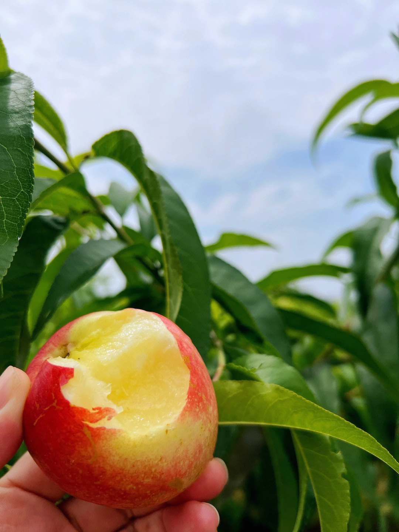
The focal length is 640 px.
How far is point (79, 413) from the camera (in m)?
0.199
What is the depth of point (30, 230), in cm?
27.6
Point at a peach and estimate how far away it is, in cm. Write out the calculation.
Location: (120, 409)
Edges: (82, 318), (160, 501)
Span in pixels = sqrt((160 - 82)**2 + (501 - 318)**2) = 199 px
Real span ~ 6.4 cm
Distance from the camera = focal length * real span / span in pixels = 640 * 6.4 / 199 = 20.6 cm
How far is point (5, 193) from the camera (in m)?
0.202
